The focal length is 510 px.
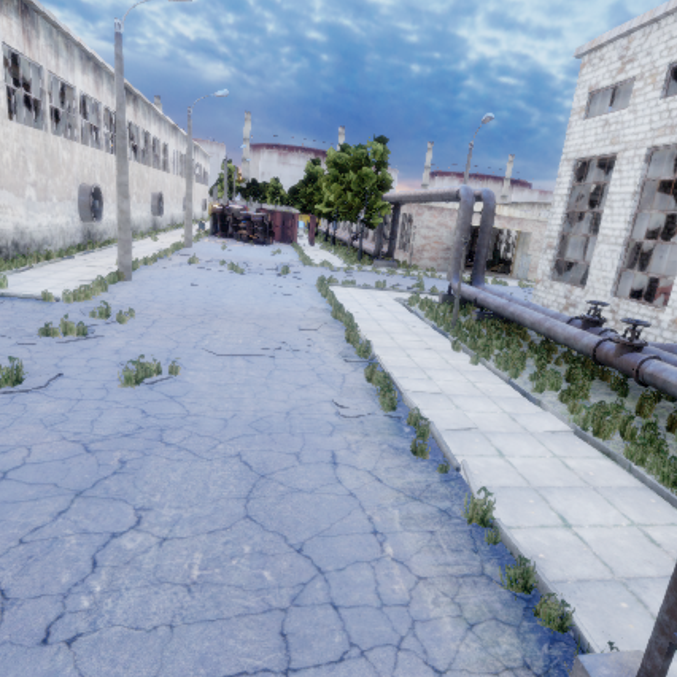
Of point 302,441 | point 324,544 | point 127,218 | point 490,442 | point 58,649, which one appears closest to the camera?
point 58,649

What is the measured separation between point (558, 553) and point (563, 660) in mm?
1654

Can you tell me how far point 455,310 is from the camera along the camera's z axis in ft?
56.9

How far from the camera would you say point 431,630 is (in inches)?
172

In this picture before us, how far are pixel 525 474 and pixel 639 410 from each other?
498cm

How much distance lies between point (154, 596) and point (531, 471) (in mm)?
5658

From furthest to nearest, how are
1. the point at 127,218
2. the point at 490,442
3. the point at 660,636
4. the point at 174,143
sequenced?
the point at 174,143 → the point at 127,218 → the point at 490,442 → the point at 660,636

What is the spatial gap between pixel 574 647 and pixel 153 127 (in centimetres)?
4955

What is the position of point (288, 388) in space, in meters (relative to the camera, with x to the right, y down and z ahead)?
(-0.98, 1.07, 10.45)

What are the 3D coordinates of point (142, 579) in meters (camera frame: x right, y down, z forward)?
(-1.84, 2.30, 4.80)

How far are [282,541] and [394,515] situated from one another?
1.48m

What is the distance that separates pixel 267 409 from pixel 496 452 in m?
4.11

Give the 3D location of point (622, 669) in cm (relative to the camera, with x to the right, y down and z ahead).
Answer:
(206, 241, 335)

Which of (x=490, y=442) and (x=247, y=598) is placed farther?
(x=490, y=442)

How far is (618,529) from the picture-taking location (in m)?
6.22

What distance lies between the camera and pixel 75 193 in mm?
28167

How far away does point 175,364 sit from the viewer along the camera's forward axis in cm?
1129

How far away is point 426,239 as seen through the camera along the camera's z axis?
136 ft

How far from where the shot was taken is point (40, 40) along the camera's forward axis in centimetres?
2371

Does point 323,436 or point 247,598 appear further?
point 323,436

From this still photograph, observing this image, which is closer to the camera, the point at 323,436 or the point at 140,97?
the point at 323,436

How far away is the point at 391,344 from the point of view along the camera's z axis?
15195mm

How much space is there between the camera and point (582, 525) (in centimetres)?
627
